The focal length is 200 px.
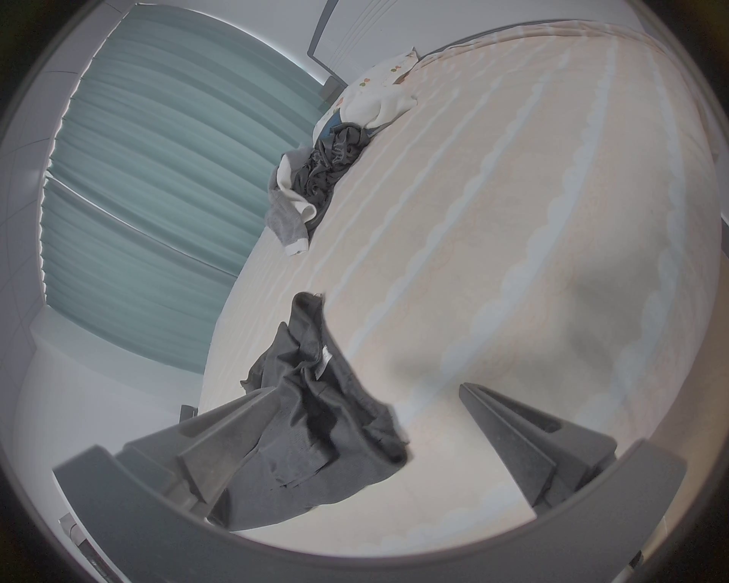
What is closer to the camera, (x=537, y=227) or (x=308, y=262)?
(x=537, y=227)

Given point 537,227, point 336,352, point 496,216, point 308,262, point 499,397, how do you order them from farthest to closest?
point 308,262 > point 336,352 > point 496,216 > point 537,227 > point 499,397

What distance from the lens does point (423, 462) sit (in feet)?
0.30

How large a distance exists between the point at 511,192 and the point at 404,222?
104 mm

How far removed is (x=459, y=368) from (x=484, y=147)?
20.0cm

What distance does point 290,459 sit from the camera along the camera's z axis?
0.484ft

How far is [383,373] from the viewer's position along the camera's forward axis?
141 millimetres

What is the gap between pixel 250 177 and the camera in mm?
1235

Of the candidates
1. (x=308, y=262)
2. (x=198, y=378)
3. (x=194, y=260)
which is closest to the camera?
(x=308, y=262)

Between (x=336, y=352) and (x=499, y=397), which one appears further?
(x=336, y=352)

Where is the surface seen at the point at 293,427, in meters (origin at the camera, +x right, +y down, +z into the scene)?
(-0.059, 0.114, 0.140)

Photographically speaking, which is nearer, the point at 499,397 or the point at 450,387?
the point at 499,397

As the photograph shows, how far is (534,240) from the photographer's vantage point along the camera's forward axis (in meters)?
0.10

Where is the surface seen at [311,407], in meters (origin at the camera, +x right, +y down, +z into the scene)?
(-0.046, 0.103, 0.156)

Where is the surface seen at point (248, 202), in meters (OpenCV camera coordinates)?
(-0.916, -0.702, 1.336)

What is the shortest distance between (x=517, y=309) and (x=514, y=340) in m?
0.02

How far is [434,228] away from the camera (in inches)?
6.30

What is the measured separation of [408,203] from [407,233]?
0.04 meters

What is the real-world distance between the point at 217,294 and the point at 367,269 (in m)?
2.01

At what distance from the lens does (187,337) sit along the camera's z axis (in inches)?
66.73

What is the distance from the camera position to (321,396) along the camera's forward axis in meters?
0.15

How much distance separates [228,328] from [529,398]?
3.273 ft

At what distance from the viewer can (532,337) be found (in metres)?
0.08
